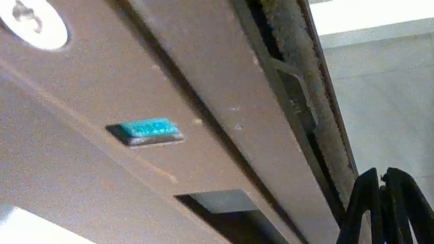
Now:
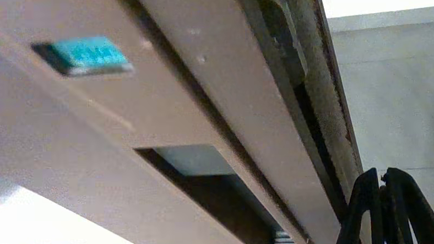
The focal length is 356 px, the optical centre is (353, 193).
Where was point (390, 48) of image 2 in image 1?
[368, 64]
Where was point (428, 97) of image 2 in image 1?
[406, 109]
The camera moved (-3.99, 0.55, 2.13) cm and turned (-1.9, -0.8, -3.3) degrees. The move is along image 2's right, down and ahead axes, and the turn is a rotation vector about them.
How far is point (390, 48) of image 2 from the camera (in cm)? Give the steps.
Same point in image 1: (368, 64)
Lens distortion: small
With the camera's turn undone = (368, 64) rotated by (1.9, 0.8, 3.3) degrees = (381, 52)
Disparity in x = 381 - 390 = -9 px, too small to triangulate
Depth ≈ 161.1 cm
